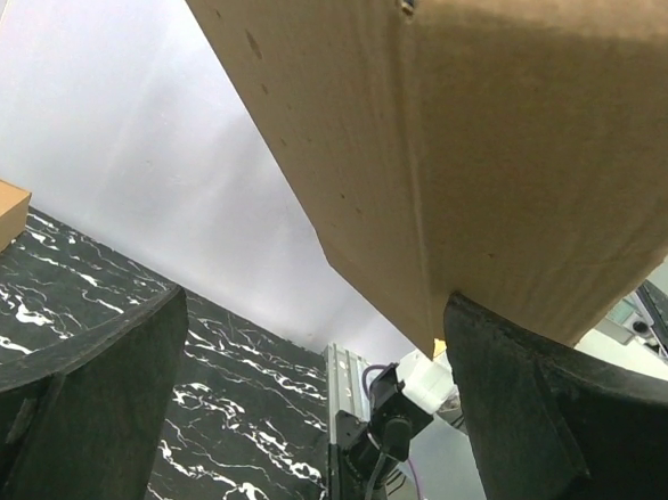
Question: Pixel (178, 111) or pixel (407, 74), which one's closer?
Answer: Pixel (407, 74)

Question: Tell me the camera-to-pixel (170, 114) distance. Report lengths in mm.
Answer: 723mm

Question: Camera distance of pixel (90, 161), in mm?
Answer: 744mm

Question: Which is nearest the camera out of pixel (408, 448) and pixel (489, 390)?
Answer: Pixel (489, 390)

